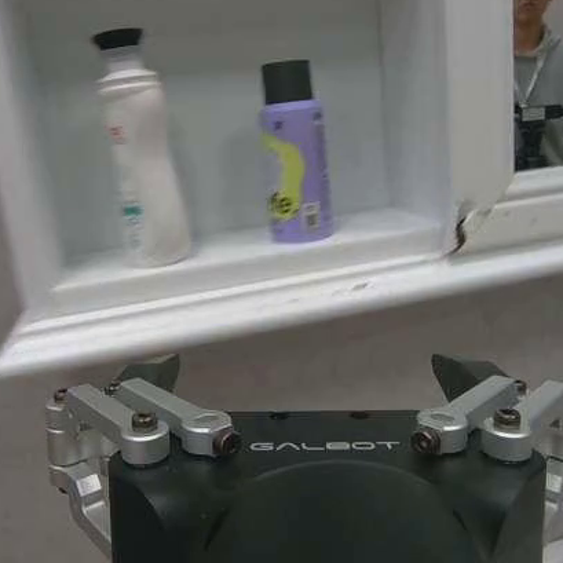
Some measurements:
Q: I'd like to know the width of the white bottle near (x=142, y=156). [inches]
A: About 1.4 in, judging by the image.
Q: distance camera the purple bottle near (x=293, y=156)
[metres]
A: 0.383 m.
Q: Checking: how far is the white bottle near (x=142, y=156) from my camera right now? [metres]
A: Depth: 0.358 m.
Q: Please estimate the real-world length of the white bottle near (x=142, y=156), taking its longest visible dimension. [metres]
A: 0.156 m end to end.
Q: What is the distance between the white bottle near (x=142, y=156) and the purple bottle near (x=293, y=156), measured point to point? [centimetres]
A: Roughly 10.3 cm in a straight line.
